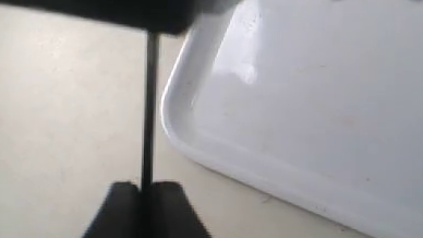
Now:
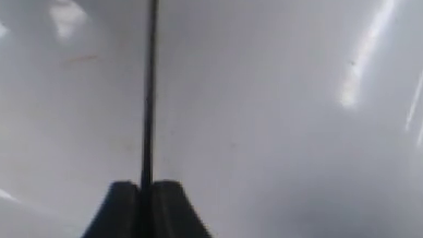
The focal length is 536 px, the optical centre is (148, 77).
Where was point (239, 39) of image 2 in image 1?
out of view
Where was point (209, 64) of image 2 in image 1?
[406, 68]
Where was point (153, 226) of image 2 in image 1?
on the gripper
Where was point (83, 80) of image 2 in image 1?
[318, 76]
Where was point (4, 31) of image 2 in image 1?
[268, 48]
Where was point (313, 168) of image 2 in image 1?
out of view
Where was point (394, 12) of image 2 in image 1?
out of view
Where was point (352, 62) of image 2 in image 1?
out of view
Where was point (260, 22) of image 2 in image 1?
out of view
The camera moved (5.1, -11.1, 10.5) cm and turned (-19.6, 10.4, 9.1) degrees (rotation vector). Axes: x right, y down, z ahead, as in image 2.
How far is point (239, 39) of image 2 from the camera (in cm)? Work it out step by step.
In image 1: out of view, so can't triangulate
Depth ≈ 16.1 cm
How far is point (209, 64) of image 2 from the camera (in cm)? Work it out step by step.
In image 1: (406, 68)
Lens distortion: small
Corrected for the turn = (406, 68) rotated by (19.6, -10.4, -9.1) degrees = (290, -151)
Disparity in y = -151 − 64 = -215 px
Pixels from centre = -151 − 77 = -228 px
Depth = (focal length × move down − pixels from centre × move ahead) / disparity = (536 × (-11.1) − (-228) × 10.5) / (-215) = (-5949.6 − (-2394)) / (-215) = -3555.6 / (-215) = 16.5 cm
